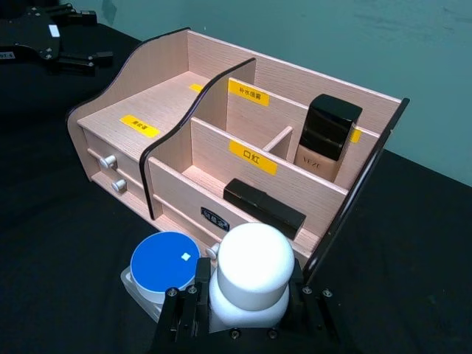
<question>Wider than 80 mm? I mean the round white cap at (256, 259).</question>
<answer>No</answer>
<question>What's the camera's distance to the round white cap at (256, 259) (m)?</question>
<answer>The camera is 0.124 m from the round white cap at (256, 259).</answer>
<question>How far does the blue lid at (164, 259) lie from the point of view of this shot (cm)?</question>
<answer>I'd estimate 22.5 cm.</answer>
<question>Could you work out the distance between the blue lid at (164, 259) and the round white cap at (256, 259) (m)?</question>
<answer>~0.123 m</answer>
